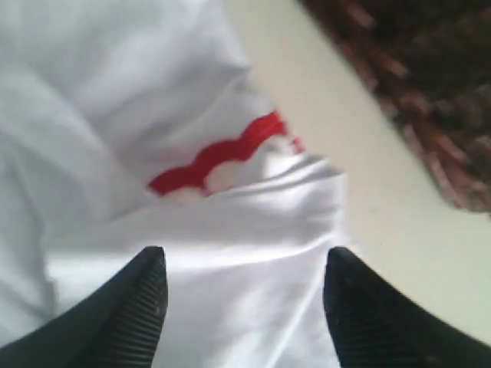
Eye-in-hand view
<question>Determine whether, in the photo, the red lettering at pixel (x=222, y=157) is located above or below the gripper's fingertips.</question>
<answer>above</answer>
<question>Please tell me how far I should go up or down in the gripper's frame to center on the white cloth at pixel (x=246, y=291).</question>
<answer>6.7 centimeters down</answer>
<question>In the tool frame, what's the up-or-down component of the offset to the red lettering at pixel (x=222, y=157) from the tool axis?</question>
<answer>0.5 centimeters up</answer>
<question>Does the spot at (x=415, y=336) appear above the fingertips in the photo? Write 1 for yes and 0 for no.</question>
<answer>0</answer>
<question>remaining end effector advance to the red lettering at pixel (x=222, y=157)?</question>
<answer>10.4 centimeters</answer>
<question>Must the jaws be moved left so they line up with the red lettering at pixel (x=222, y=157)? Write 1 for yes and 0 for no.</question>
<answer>1</answer>
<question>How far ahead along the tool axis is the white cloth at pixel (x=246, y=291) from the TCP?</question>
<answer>7.8 centimeters</answer>
